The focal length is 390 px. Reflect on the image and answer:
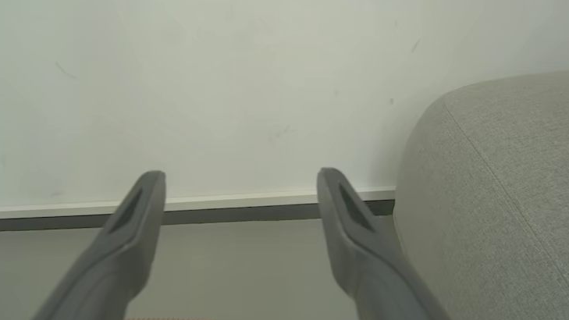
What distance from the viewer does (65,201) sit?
2.610 feet

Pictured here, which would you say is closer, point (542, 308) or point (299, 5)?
point (542, 308)

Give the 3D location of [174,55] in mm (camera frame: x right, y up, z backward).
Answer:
(-184, 176, -633)

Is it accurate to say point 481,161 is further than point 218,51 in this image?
No

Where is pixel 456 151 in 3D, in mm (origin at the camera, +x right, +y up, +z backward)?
(195, 9, -450)

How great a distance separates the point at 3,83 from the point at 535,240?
0.820m

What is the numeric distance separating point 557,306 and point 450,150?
21.5cm

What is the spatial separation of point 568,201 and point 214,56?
510 millimetres

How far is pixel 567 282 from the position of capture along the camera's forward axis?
282 millimetres

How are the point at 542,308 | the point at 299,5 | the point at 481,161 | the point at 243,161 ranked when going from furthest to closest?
the point at 243,161
the point at 299,5
the point at 481,161
the point at 542,308

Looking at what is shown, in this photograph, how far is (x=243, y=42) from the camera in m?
0.622

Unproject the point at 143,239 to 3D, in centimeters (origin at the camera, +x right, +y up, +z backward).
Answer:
(-3.4, -1.9, -8.8)

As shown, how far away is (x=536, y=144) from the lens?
38.8 centimetres

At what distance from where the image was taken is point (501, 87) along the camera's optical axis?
1.619ft

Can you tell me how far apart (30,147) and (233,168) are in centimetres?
41.2

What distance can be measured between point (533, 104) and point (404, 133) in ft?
0.888

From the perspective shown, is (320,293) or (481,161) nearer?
(481,161)

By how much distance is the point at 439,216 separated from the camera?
1.463 feet

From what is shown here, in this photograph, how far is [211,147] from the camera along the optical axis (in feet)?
2.374

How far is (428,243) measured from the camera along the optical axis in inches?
18.30

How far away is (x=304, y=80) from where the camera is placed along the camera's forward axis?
25.79 inches

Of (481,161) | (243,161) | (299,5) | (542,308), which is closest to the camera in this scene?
(542,308)

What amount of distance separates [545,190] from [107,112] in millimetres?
661
